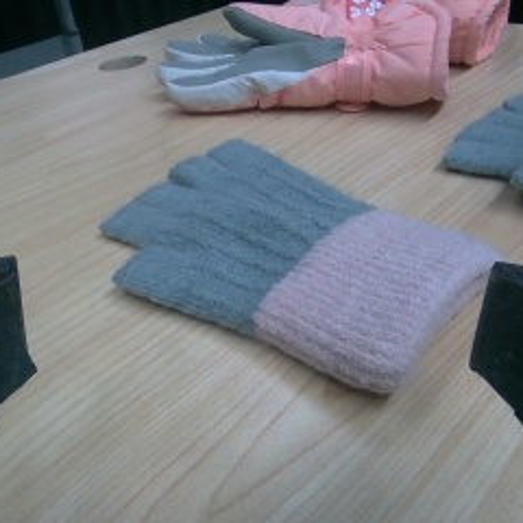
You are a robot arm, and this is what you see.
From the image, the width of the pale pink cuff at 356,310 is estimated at 2.1 inches.
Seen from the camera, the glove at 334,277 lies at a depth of 6.5 inches.
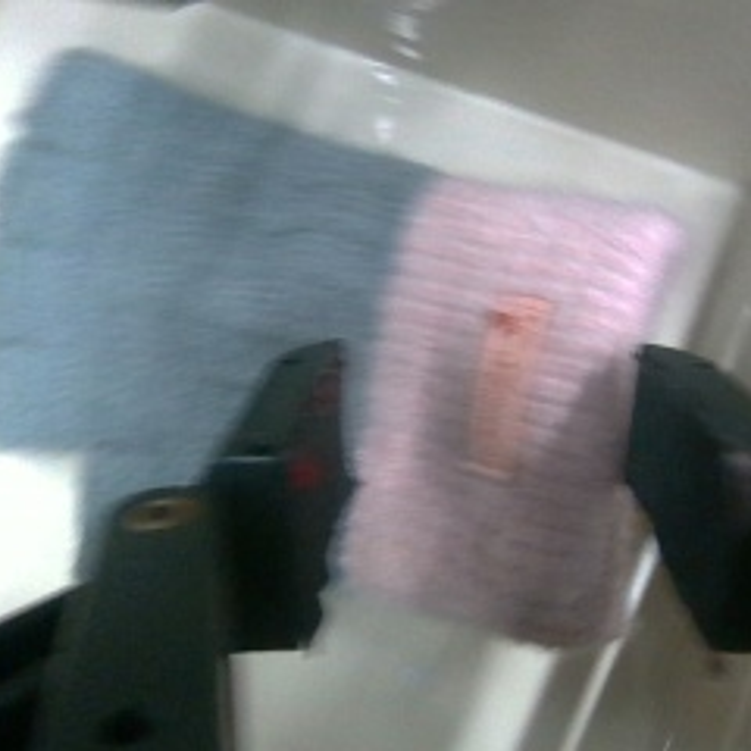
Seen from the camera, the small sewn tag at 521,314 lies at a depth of 5.1 inches.
